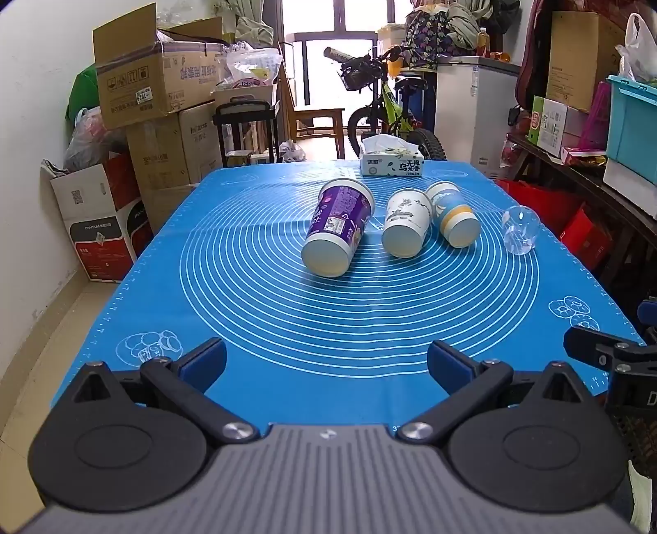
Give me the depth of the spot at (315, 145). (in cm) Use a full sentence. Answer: From where the picture was taken, the spot at (315, 145) is about 231.6cm away.
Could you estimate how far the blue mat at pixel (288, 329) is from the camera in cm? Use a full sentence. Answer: The blue mat at pixel (288, 329) is at a depth of 28.4cm.
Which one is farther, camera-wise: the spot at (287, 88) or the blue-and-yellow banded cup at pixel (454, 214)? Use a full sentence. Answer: When the spot at (287, 88) and the blue-and-yellow banded cup at pixel (454, 214) are compared by camera distance, the farther is the spot at (287, 88).
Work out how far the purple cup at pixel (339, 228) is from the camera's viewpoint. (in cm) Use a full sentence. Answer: Relative to the camera, the purple cup at pixel (339, 228) sits at a depth of 32.9cm.
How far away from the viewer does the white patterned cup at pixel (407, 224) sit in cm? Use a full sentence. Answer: The camera's distance to the white patterned cup at pixel (407, 224) comes out to 34.5cm.
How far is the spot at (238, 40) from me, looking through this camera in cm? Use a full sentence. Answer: The picture puts the spot at (238, 40) at a depth of 137.8cm.
